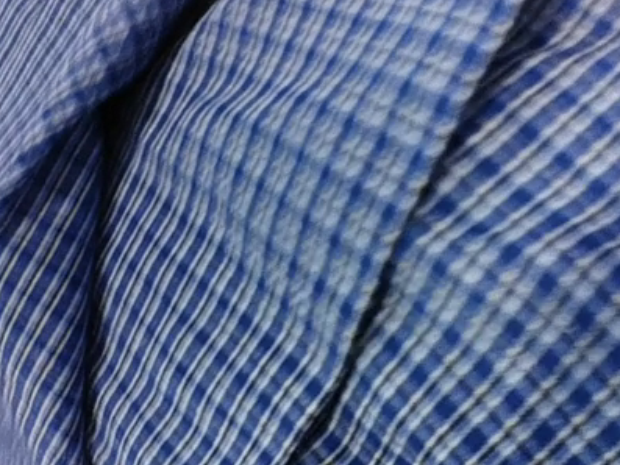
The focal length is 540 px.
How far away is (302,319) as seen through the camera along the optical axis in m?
0.11

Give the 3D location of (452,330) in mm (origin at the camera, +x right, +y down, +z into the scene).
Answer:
(25, 17, 92)

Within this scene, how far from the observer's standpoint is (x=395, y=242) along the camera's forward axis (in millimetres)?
101

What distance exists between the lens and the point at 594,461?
7.3cm

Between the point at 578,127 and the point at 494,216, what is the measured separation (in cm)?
2.2

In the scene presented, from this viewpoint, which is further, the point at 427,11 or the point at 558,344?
the point at 427,11

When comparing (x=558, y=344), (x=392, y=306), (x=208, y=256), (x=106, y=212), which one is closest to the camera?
(x=558, y=344)

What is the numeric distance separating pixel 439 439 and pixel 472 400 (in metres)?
0.01

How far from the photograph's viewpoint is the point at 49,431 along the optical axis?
0.16 metres

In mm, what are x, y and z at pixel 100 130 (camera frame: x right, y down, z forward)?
(-68, -34, 165)

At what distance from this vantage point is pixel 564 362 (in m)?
0.08

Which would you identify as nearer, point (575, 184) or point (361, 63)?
point (575, 184)

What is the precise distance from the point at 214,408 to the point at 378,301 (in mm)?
52

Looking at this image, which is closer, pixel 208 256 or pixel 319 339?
pixel 319 339

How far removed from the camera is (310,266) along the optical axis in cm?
11.1

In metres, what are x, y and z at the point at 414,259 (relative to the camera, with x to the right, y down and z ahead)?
(0.019, 0.005, 0.098)

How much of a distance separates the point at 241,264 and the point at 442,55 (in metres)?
0.06

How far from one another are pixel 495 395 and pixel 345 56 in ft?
0.25

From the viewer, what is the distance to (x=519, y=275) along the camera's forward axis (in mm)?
86

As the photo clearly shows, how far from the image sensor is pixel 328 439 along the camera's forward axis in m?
0.11

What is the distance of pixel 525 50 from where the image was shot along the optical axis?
0.09 m

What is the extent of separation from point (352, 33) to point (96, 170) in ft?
0.32

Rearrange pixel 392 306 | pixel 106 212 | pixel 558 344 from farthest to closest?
pixel 106 212, pixel 392 306, pixel 558 344
